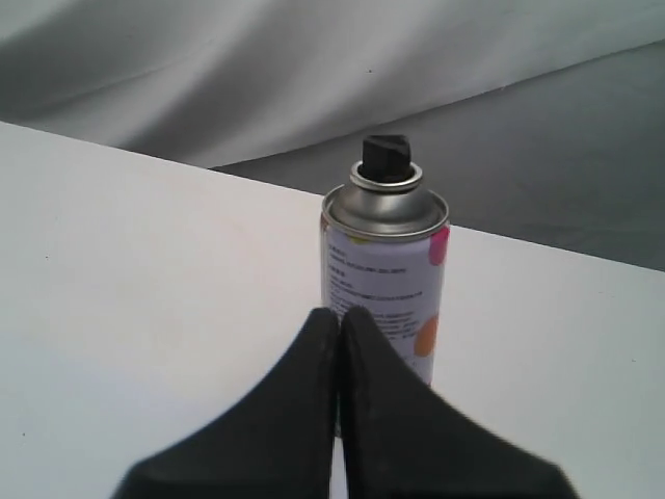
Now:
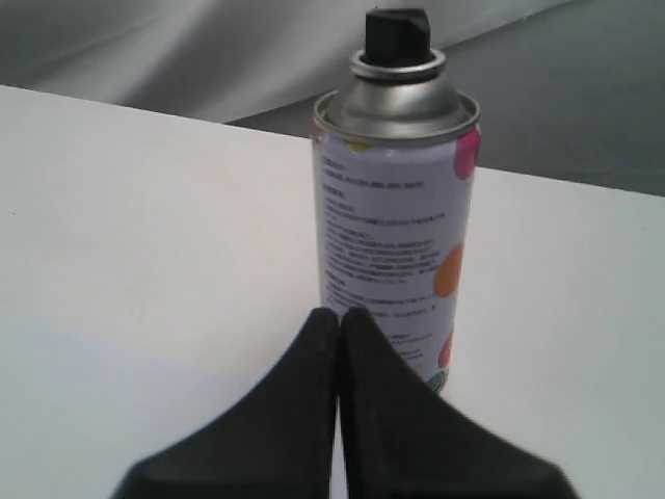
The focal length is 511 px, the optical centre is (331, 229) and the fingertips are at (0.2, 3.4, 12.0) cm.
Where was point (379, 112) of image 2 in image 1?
[373, 214]
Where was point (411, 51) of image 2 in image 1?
[397, 170]
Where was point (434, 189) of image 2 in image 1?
[414, 274]
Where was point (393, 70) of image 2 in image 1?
[383, 184]
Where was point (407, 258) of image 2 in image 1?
[393, 326]
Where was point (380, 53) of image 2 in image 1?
[374, 170]
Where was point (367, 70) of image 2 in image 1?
[363, 182]
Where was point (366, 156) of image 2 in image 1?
[362, 247]
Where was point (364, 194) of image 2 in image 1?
[360, 276]
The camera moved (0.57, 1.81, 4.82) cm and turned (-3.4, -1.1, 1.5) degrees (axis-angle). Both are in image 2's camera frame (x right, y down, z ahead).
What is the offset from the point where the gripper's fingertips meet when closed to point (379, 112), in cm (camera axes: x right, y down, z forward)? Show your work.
Same point in image 1: (373, 214)
Lens distortion: small
Without the rotation = (373, 214) rotated by (3.4, 1.1, -1.5) degrees = (382, 182)
Parallax in y = 182 - 112 = 70 px
Pixels from centre = 182 - 229 = -47 px
Depth = (focal length × move down - pixels from centre × move ahead) / parallax = (511 × 1.81 - (-47) × 4.82) / 70 = (924.91 - (-226.54)) / 70 = 1151.45 / 70 = 16.4 cm
Right of the camera = (x - centre x) × depth / focal length = (379 - 331) × 16.4 / 511 = 1.5 cm
Down from the camera = (y - centre y) × depth / focal length = (112 - 229) × 16.4 / 511 = -3.8 cm
From the fingertips = (right, down, depth) - fingertips = (1.5, -3.8, 16.4) - (0.2, 3.4, 12.0) = (1.3, -7.2, 4.4) cm
Between the fingers? no
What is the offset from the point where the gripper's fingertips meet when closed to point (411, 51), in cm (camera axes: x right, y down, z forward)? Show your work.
Same point in image 1: (397, 170)
Lens distortion: small
Without the rotation = (397, 170) rotated by (3.4, 1.1, -1.5) degrees = (406, 137)
Parallax in y = 137 - 51 = 86 px
Pixels from centre = 137 - 229 = -92 px
Depth = (focal length × move down - pixels from centre × move ahead) / parallax = (511 × 1.81 - (-92) × 4.82) / 86 = (924.91 - (-443.44)) / 86 = 1368.35 / 86 = 15.9 cm
Right of the camera = (x - centre x) × depth / focal length = (411 - 331) × 15.9 / 511 = 2.5 cm
Down from the camera = (y - centre y) × depth / focal length = (51 - 229) × 15.9 / 511 = -5.5 cm
From the fingertips = (right, down, depth) - fingertips = (2.5, -5.5, 15.9) - (0.2, 3.4, 12.0) = (2.3, -8.9, 3.9) cm
Between the fingers? no
